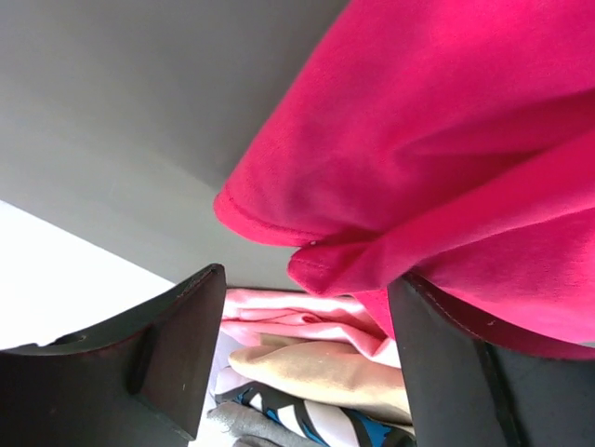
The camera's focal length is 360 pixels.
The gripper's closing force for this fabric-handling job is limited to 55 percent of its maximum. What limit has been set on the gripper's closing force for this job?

55 percent of its maximum

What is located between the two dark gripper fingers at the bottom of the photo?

Several pieces of fabric in various colours lie between the gripper fingers.

Could you estimate how far the spot @ column 317, row 363 is from the camera? Tell me briefly.

23.8 cm.

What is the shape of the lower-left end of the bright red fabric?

A rounded corner

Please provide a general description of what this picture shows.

The picture shows a close view of bright red fabric against a grey surface, with two dark gripper fingers and a bundle of pink, beige and patterned fabrics below.

What depth would a depth sensor at the camera report for point column 290, row 159? Tell me briefly.

About 10.6 cm.

Please compute the straight-line distance between point column 431, row 127 and the spot @ column 317, row 363. Tell me briefly.

Looks like 19.0 cm.

